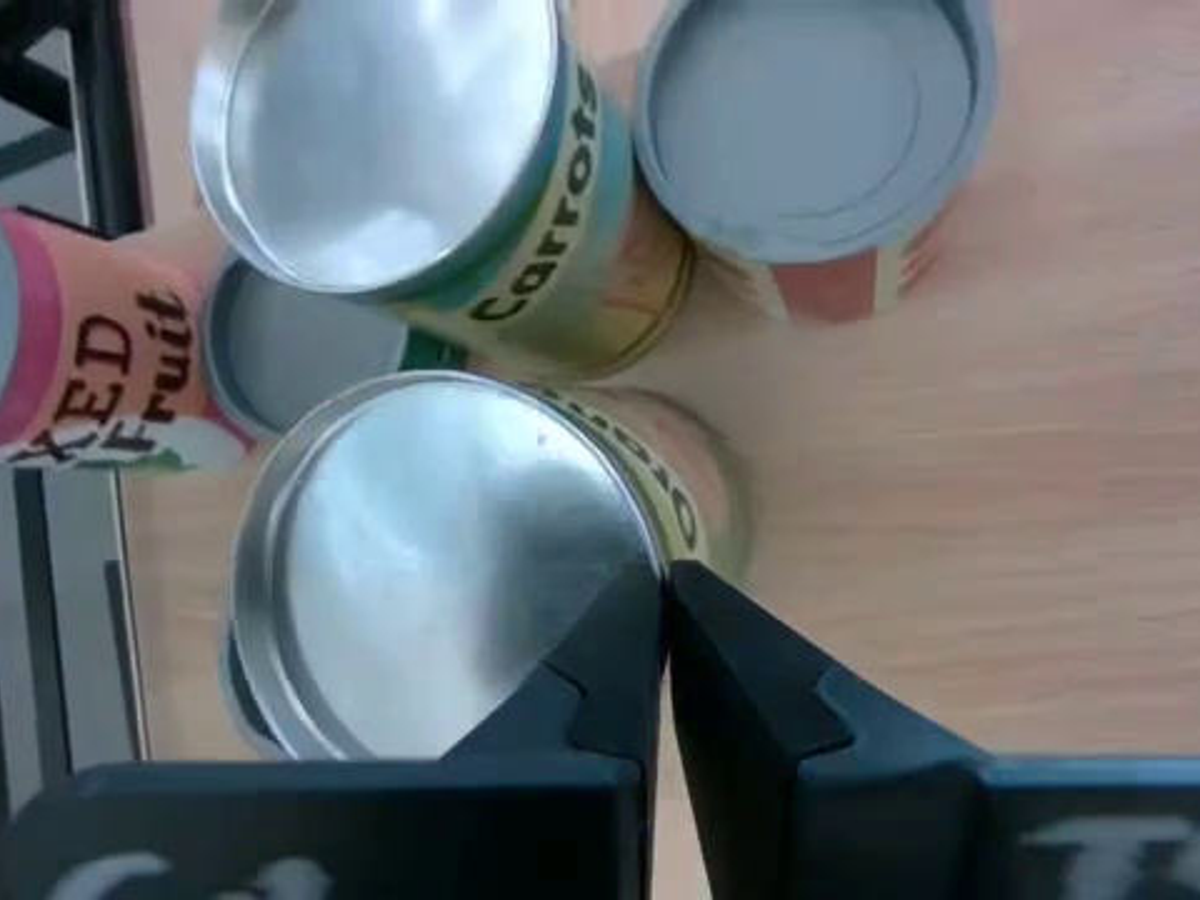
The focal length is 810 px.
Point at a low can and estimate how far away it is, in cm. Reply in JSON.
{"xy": [13, 333], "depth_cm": 16.6}
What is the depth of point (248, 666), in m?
0.130
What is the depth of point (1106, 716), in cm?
17.6
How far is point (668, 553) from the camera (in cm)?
11.6
